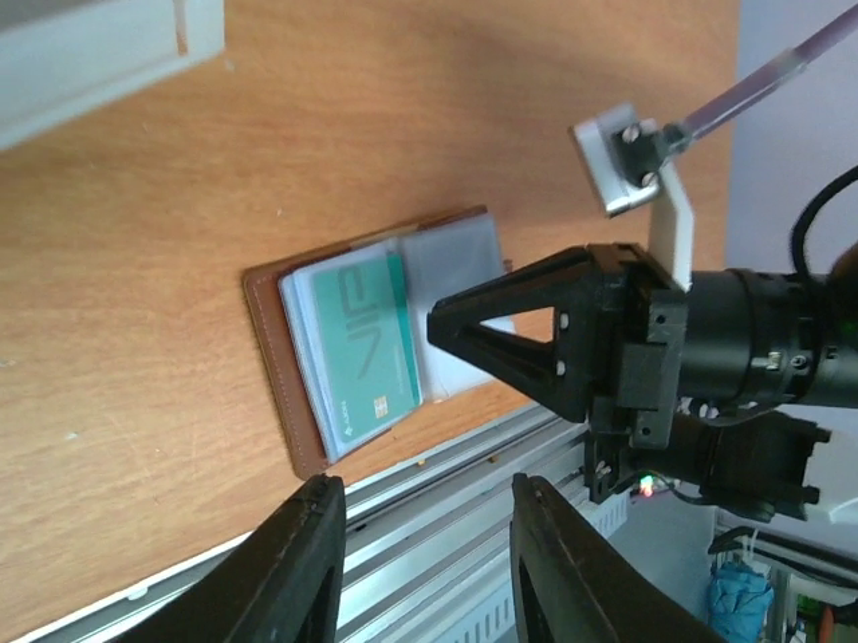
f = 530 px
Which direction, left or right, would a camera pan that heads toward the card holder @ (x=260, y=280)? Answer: left
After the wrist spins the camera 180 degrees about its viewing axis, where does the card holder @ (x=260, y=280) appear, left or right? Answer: right
